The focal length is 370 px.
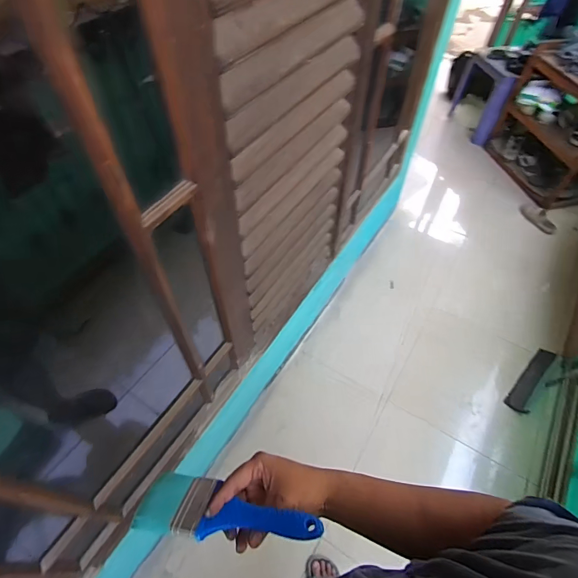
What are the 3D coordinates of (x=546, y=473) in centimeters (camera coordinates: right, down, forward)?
(94.4, 67.7, 137.3)

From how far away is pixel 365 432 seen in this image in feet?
5.140

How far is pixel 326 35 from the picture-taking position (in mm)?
735

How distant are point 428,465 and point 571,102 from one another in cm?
210.3

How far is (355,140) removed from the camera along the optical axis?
113.8 centimetres

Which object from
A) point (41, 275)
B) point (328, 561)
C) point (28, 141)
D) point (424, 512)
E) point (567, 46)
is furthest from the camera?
point (567, 46)

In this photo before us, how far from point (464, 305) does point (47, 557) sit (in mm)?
1794

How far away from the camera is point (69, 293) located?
170.9 cm

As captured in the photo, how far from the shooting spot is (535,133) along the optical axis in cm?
214.4

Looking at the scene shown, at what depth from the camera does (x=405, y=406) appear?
5.205 ft

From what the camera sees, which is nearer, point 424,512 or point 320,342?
point 424,512

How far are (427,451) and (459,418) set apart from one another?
0.690 feet

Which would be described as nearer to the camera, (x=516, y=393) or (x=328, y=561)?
(x=328, y=561)

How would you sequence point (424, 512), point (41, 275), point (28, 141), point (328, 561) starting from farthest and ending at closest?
point (41, 275) > point (28, 141) > point (328, 561) > point (424, 512)

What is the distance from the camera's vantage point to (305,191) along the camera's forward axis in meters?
1.015

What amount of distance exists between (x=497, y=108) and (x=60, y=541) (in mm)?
2877

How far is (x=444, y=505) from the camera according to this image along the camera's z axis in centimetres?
41.8

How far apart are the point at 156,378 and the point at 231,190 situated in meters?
1.150

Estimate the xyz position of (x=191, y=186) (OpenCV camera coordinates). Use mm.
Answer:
(-158, -166, 606)

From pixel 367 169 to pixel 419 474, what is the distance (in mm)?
1192

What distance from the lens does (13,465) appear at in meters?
1.250

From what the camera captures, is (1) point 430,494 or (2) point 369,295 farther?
(2) point 369,295

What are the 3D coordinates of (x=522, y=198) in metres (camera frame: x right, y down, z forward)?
(1.451, -0.559, 2.322)
